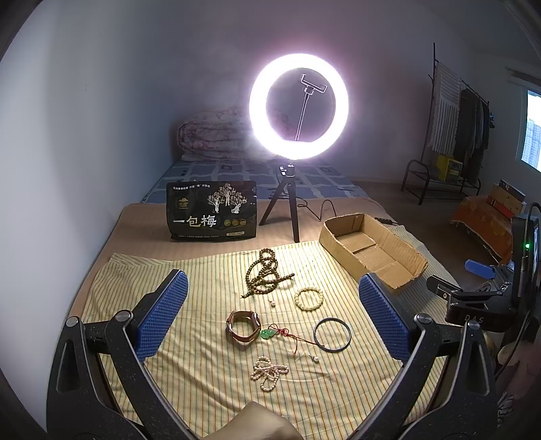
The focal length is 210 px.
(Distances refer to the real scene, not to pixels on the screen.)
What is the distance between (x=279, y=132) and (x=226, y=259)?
12.46 inches

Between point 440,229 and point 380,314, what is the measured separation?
1792 mm

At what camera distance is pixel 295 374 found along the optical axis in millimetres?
249

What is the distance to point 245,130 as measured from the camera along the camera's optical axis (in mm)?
1180

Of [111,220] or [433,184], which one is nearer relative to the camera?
[111,220]

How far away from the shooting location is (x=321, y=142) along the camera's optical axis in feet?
1.640

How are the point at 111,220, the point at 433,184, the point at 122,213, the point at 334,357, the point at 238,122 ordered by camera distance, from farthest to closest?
the point at 433,184
the point at 238,122
the point at 122,213
the point at 111,220
the point at 334,357

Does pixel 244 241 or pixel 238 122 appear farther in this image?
pixel 238 122

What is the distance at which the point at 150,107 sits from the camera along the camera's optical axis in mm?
747

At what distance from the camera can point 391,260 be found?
1.581 feet

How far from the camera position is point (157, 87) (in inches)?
30.10

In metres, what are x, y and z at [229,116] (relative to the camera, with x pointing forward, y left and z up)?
(1.119, 0.247, 0.571)

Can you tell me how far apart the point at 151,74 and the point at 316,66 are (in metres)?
0.765

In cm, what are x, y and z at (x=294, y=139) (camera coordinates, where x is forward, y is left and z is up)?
(47.5, -5.5, 17.6)

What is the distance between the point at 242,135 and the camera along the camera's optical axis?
1190mm

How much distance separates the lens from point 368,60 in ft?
4.639

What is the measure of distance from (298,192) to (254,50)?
115.3 centimetres
